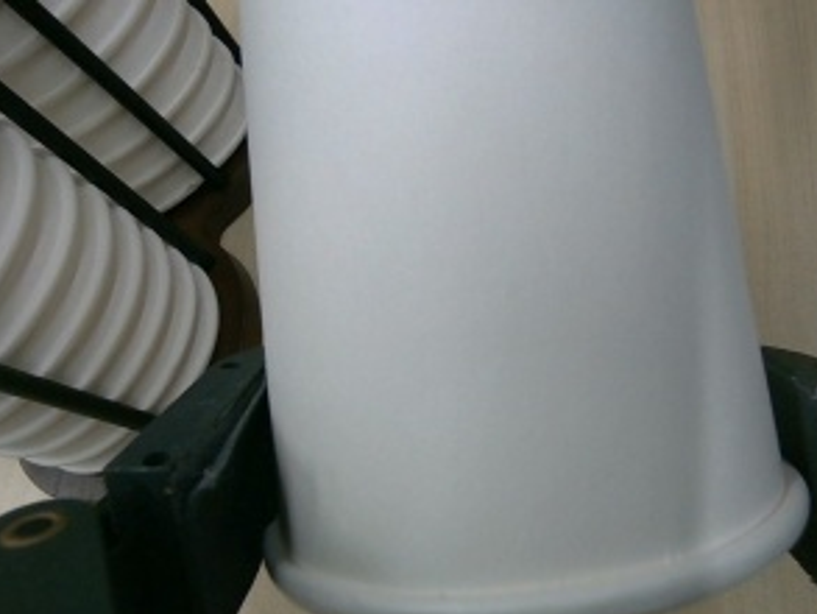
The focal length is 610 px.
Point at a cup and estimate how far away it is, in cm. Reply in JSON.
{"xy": [506, 305], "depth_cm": 6.3}
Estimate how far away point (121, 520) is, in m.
0.064
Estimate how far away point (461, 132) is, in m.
0.063
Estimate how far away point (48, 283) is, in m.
0.151
